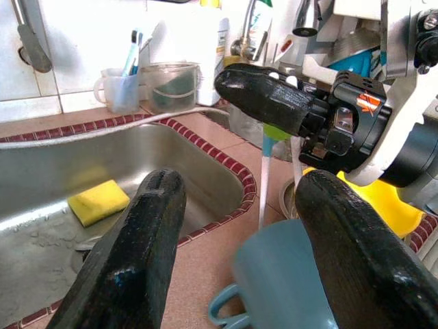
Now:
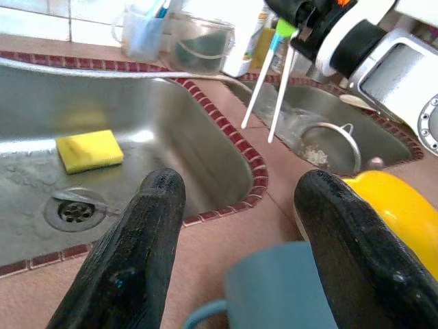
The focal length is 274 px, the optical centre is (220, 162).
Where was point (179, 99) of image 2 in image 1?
[166, 137]
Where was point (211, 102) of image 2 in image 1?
[193, 132]
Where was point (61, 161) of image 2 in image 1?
[76, 217]
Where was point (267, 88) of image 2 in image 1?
hidden
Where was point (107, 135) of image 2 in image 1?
[111, 184]
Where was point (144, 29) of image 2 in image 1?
[122, 86]
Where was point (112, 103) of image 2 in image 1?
[109, 155]
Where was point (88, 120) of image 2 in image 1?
[92, 176]
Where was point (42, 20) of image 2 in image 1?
[35, 102]
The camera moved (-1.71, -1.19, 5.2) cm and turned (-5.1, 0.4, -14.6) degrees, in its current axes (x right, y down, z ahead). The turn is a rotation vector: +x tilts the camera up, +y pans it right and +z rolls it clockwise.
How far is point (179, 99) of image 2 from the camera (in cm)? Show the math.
Match in image 1: (166, 137)
Lens distortion: small
Without the rotation = (166, 137) rotated by (5.1, -0.4, 14.6) degrees = (175, 99)
Disparity in x = 175 - 179 = -4 px, too small to triangulate
Estimated depth ≈ 49.3 cm
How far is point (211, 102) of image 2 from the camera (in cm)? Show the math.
Match in image 1: (193, 132)
Lens distortion: small
Without the rotation = (193, 132) rotated by (5.1, -0.4, 14.6) degrees = (202, 101)
Disparity in x = 202 - 211 = -9 px, too small to triangulate
Estimated depth ≈ 46.0 cm
